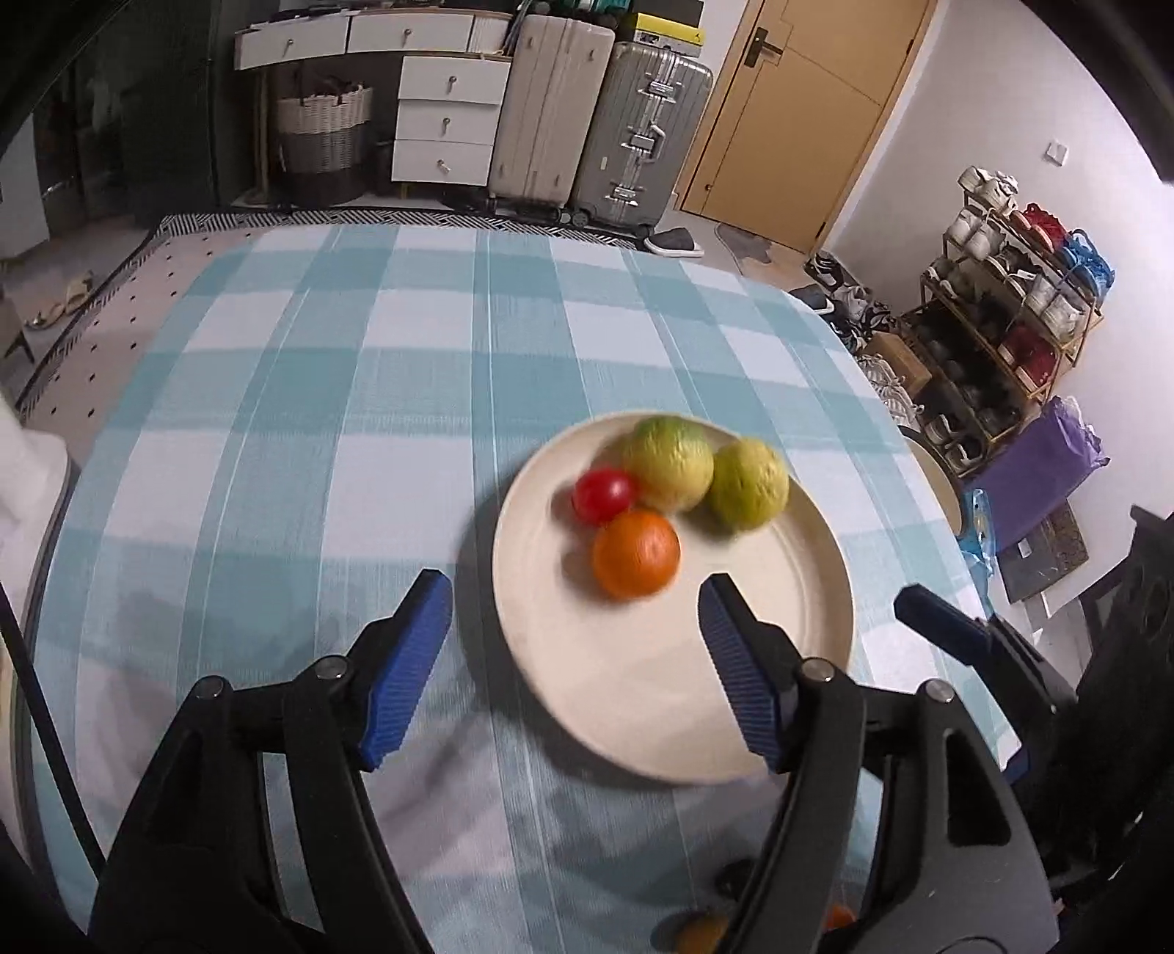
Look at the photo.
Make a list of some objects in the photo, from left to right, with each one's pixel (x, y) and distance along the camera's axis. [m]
1. white drawer cabinet: [453, 163]; 1.247 m
2. white drawer cabinet: [461, 122]; 1.130 m
3. silver suitcase: [535, 122]; 1.157 m
4. red cherry tomato: [599, 495]; 0.210 m
5. orange fruit: [636, 554]; 0.190 m
6. beige round plate: [637, 683]; 0.185 m
7. silver suitcase: [646, 119]; 1.155 m
8. green citrus fruit: [670, 458]; 0.215 m
9. green citrus fruit: [750, 486]; 0.220 m
10. brown cardboard box: [888, 346]; 1.283 m

